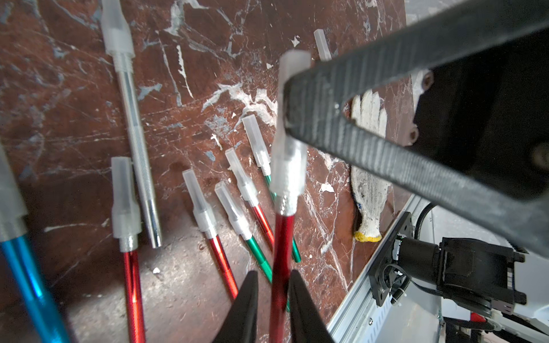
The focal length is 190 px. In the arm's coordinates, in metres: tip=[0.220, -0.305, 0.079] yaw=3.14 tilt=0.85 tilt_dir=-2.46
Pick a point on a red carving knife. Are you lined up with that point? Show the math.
Red carving knife: pixel (280, 252)
Going straight down, the gripper lands at: (219, 247)
Error right in the picture ≈ -0.013 m (measured parallel to the ground, though from here the point appears right of the landing spot)
Error up in the picture ≈ 0.021 m (measured parallel to the ground, though from here the point appears below the landing spot)
Picture right, in the arm's axes = (cos(yaw), sin(yaw)) = (cos(3.14), sin(3.14)) = (-1.000, 0.002)
Picture up, in the arm's axes = (-sin(yaw), cos(yaw)) = (-0.002, -1.000)
Move = error right × picture right + error up × picture up = -0.013 × (-1.000, 0.002) + 0.021 × (-0.002, -1.000) = (0.013, -0.021) m
Goal = tip + move = (0.220, -0.305) + (0.013, -0.021) = (0.233, -0.326) m
Distance to move = √(0.013² + (-0.021)²) = 0.025 m
Lined up (within 0.02 m)? 0.025 ≥ 0.02, so no
